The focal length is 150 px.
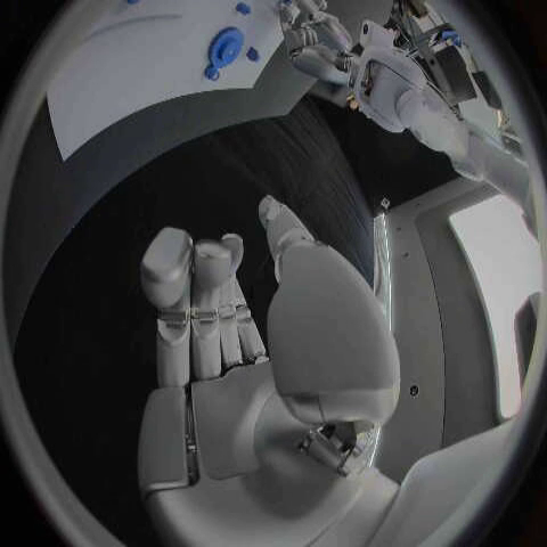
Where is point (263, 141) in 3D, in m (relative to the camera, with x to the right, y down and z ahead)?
(-0.036, -0.747, 0.937)

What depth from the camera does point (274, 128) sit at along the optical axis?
3.376 feet

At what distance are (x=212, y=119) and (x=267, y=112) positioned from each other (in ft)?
0.883

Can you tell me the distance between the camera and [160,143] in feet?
0.663

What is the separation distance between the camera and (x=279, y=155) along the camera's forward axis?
1019mm

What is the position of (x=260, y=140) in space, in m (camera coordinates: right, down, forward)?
(-0.060, -0.741, 0.918)

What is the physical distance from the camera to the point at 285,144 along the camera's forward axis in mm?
1085

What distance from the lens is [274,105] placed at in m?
0.421

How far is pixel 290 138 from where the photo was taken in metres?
1.138

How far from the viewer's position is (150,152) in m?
0.198

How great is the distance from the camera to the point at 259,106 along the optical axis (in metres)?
0.367

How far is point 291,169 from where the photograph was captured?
1.077m

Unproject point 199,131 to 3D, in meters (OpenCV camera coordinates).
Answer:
(-0.159, -0.261, 0.274)
